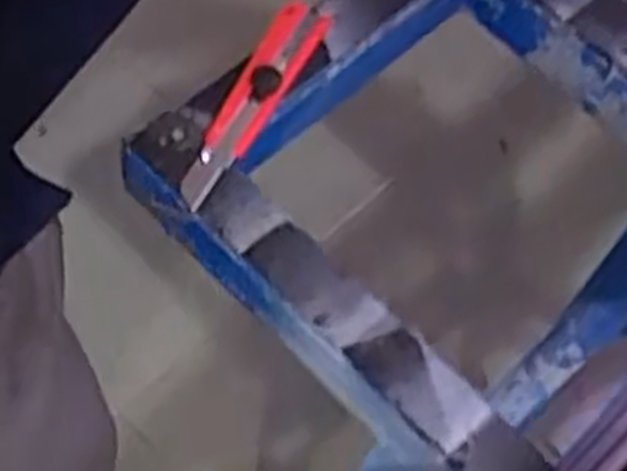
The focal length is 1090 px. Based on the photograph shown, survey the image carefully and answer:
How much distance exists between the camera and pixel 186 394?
4.967 ft

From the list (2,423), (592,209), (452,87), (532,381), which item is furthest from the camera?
(452,87)

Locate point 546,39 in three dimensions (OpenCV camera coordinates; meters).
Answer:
(0.169, -0.142, 0.856)

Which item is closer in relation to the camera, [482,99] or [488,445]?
[488,445]

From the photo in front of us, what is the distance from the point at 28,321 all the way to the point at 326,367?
19.2 centimetres

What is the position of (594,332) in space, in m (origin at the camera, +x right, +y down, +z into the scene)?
(0.246, 0.087, 1.003)

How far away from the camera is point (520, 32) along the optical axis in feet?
2.858

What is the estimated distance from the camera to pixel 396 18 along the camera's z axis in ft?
2.740

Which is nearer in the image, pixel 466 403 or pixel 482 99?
pixel 466 403

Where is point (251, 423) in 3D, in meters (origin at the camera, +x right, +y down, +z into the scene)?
(-0.084, 0.257, 1.485)

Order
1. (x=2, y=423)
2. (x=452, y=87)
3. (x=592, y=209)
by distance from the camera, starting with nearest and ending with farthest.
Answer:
1. (x=2, y=423)
2. (x=592, y=209)
3. (x=452, y=87)

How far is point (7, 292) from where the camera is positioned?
26.12 inches

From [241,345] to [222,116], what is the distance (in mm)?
823

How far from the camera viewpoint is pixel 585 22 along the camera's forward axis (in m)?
0.843

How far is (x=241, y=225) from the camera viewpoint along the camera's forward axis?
0.721 metres

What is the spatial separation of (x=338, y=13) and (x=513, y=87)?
0.994 m

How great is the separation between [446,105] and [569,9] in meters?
0.974

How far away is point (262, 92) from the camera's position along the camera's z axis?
0.754m

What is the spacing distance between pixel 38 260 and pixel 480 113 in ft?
3.968

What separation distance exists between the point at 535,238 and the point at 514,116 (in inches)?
7.89

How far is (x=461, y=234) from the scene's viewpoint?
1.747 metres

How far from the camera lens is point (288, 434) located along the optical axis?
4.888ft
